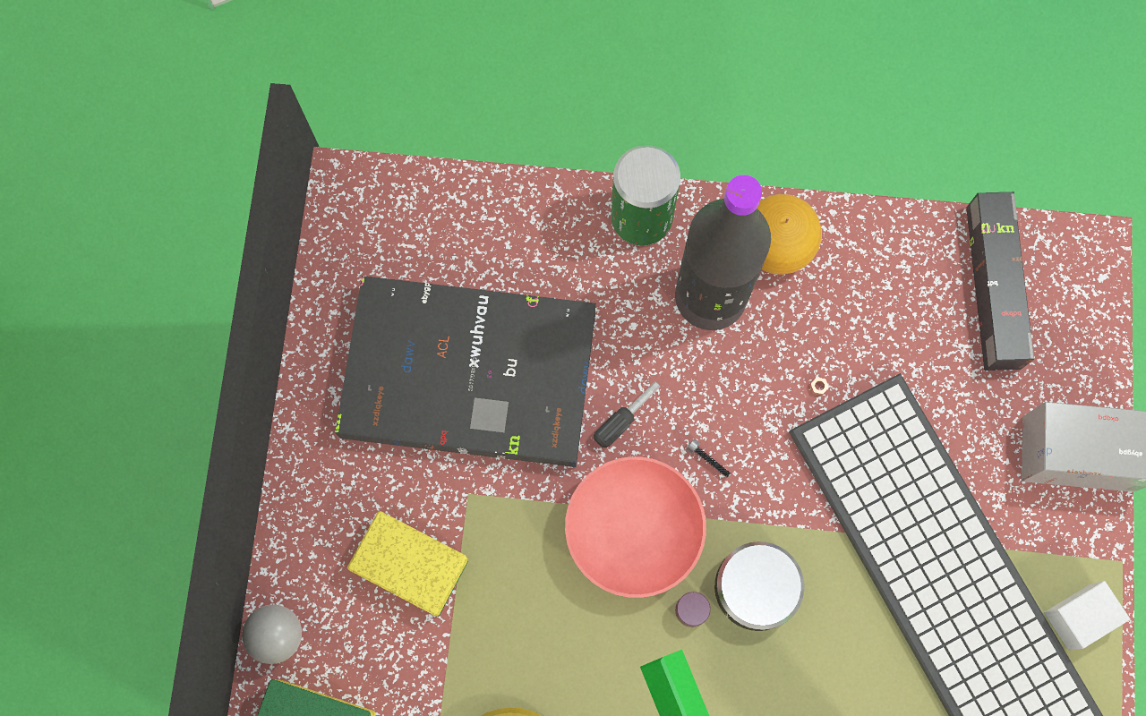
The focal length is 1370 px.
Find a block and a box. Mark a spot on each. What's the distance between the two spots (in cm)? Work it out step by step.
Block: at (1087, 616), depth ≈ 131.3 cm
Box: at (1084, 447), depth ≈ 132.4 cm
Difference in the image plane ≈ 16.2 cm
Depth difference = 132.4 - 131.3 = 1.1 cm
Straight-line distance = sqrt(difference in the image plane^2 + depth difference^2) = sqrt(16.2^2 + 1.1^2) = 16.2 cm
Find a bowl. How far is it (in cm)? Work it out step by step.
Position in the image: (635, 527)
Edges: (585, 477), (685, 577)
Span in the image = sqrt((685 - 585)^2 + (577 - 477)^2) = 141 px
True span ≈ 13.9 cm
Distance from the camera = focal length * true span / span in the image = 1370 * 13.9 / 141 = 135.1 cm
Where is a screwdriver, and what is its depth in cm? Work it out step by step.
Position in the image: (621, 420)
Edges: (597, 443), (657, 383)
Span in the image = sqrt((657 - 597)^2 + (443 - 383)^2) = 85 px
True span ≈ 8.8 cm
Distance from the camera = focal length * true span / span in the image = 1370 * 8.8 / 85 = 141.8 cm
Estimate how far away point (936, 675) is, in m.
1.328
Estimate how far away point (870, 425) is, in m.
1.386
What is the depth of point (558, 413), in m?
1.378
